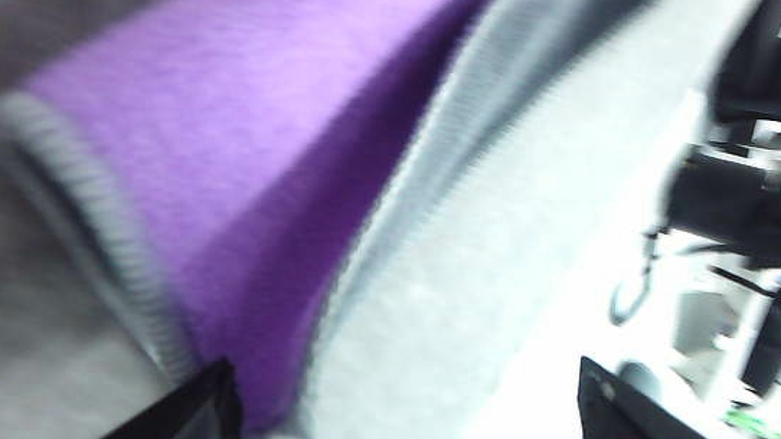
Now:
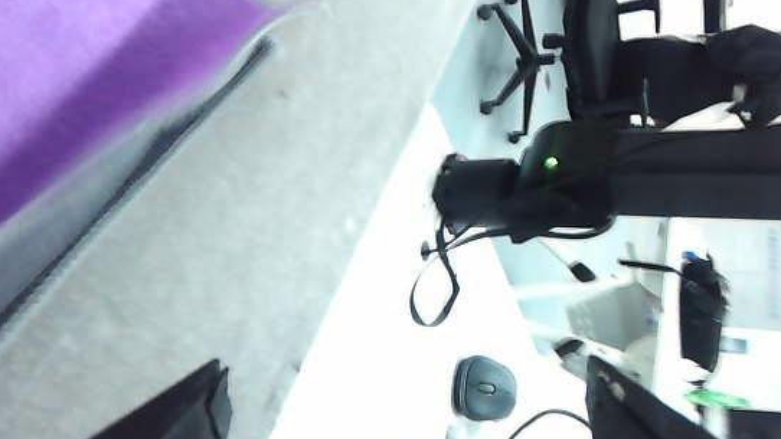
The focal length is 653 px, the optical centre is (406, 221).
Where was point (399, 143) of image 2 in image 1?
[663, 125]
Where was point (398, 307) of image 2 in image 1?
[602, 301]
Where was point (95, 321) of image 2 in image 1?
[412, 280]
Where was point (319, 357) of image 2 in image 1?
[537, 344]
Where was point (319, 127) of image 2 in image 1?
[622, 95]
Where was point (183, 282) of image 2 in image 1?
[482, 250]
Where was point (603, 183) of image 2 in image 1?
out of view
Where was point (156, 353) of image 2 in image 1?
[440, 321]
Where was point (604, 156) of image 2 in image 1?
out of view
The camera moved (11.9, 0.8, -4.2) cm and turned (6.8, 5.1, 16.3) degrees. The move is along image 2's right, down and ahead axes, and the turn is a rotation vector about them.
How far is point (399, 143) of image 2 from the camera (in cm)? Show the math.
Same point in image 1: (663, 125)
Lens distortion: small
Without the rotation = (663, 125) rotated by (-6.8, -5.1, -16.3) degrees = (571, 147)
Disparity in x = 571 - 399 = 172 px
Pixels from centre = 571 - 406 = 165 px
Depth = (focal length * move right - pixels from centre * move ahead) / disparity = (653 * 11.9 - 165 * (-4.2)) / 172 = (7770.7 - (-693)) / 172 = 8463.7 / 172 = 49.2 cm
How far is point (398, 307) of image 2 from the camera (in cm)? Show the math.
Same point in image 1: (602, 301)
Lens distortion: small
Without the rotation = (602, 301) rotated by (-6.8, -5.1, -16.3) degrees = (569, 327)
Disparity in x = 569 - 398 = 171 px
Pixels from centre = 569 - 406 = 163 px
Depth = (focal length * move right - pixels from centre * move ahead) / disparity = (653 * 11.9 - 163 * (-4.2)) / 171 = (7770.7 - (-684.6)) / 171 = 8455.3 / 171 = 49.4 cm
